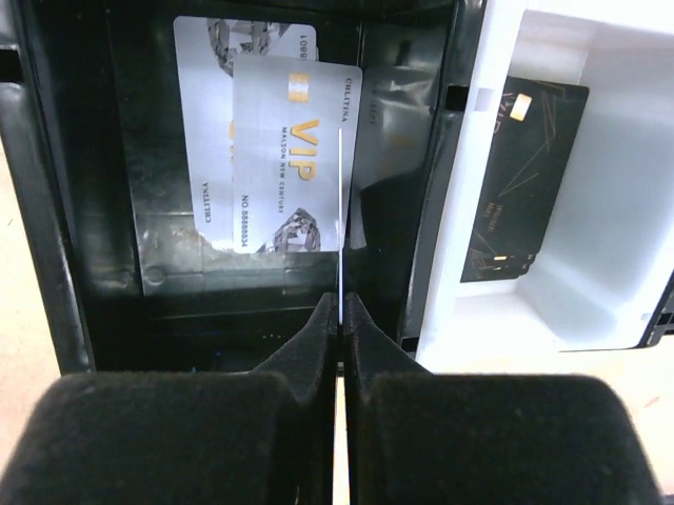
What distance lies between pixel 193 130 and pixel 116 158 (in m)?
0.031

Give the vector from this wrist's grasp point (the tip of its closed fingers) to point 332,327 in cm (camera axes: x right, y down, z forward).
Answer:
(-0.2, 0.3, -3.9)

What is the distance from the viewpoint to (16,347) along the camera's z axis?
0.195 m

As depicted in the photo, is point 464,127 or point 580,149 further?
point 580,149

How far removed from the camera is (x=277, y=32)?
0.523 feet

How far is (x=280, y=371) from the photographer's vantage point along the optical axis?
8.1 centimetres

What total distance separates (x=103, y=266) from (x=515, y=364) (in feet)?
0.904

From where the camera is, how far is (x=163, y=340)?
20.7 cm

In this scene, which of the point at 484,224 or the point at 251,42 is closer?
the point at 251,42

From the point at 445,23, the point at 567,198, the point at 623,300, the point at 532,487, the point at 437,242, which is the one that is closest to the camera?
the point at 532,487

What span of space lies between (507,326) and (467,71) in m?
0.160

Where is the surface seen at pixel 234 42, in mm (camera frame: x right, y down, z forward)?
(-42, -82, 157)

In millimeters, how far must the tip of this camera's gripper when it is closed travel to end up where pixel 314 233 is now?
57

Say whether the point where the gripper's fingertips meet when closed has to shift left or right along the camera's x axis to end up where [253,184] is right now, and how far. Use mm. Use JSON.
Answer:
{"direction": "left", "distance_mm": 38}

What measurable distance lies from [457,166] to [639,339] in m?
0.144

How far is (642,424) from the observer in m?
0.398

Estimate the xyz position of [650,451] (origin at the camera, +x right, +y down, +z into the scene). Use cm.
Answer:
(32.3, 20.5, 43.1)

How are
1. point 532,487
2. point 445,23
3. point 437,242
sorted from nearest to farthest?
point 532,487 → point 445,23 → point 437,242

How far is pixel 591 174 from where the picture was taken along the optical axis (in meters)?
0.208

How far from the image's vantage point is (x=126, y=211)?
170 millimetres

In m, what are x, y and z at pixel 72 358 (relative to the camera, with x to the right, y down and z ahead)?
(-0.080, 0.029, 0.120)

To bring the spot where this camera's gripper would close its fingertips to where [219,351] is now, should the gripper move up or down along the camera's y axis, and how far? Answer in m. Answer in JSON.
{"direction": "down", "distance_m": 0.034}

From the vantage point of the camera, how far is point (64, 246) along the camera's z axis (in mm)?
107

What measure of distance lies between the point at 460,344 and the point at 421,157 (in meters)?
0.121

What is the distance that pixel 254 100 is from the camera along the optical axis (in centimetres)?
16.7

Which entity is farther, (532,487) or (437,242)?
(437,242)

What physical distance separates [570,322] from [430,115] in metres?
0.159
